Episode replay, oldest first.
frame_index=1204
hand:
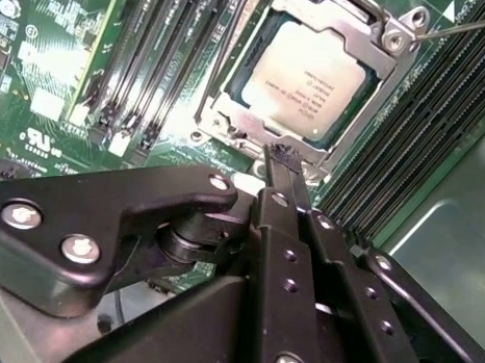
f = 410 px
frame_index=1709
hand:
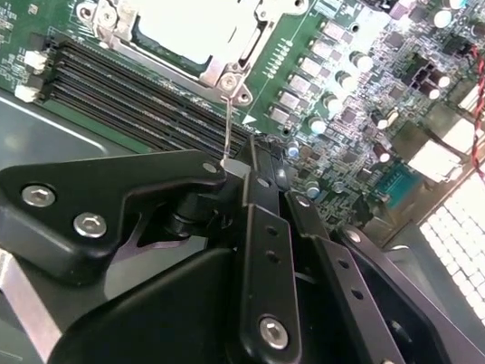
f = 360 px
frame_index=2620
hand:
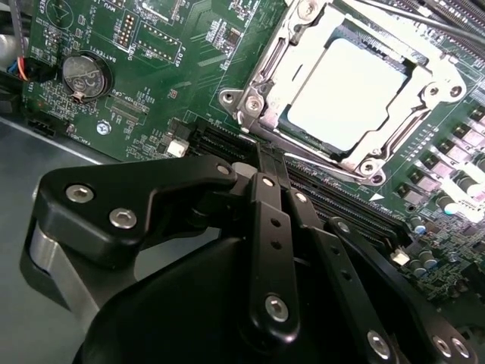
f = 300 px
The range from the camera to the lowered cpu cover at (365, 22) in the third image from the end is 17 cm.
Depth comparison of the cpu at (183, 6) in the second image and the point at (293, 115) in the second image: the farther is the point at (293, 115) in the second image.
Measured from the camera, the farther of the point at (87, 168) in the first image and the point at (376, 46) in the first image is the point at (87, 168) in the first image.
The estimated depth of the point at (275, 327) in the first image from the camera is 7 cm.
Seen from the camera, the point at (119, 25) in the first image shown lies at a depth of 16 cm.
